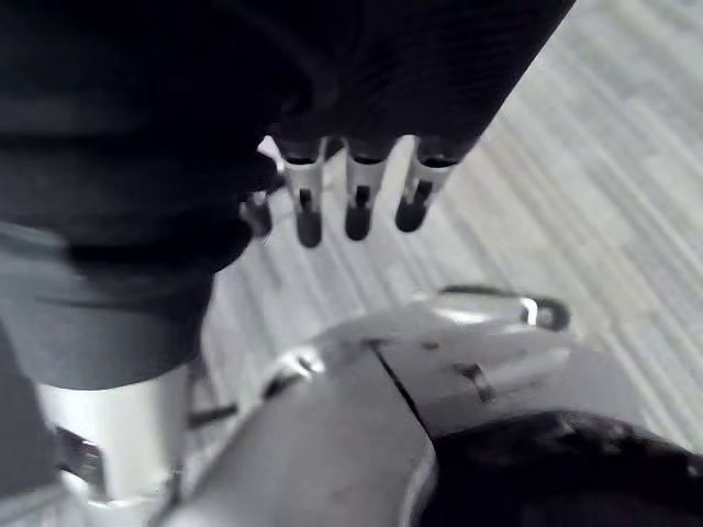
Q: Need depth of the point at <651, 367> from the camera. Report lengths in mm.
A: 442 millimetres
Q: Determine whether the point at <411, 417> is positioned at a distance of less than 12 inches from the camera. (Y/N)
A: Y
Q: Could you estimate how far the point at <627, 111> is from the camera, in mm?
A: 520 millimetres
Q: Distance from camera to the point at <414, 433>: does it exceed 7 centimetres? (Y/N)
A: Y
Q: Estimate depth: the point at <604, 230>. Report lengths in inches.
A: 19.6 inches
